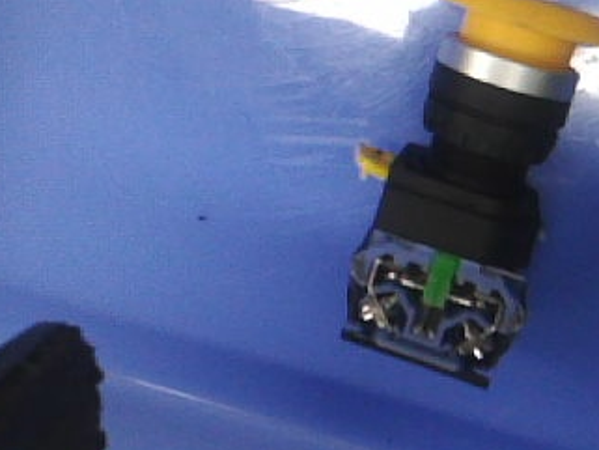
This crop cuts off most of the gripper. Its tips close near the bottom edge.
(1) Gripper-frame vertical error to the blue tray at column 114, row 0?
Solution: 1.3 in up
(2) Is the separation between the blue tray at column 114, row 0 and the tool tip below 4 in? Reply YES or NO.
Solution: NO
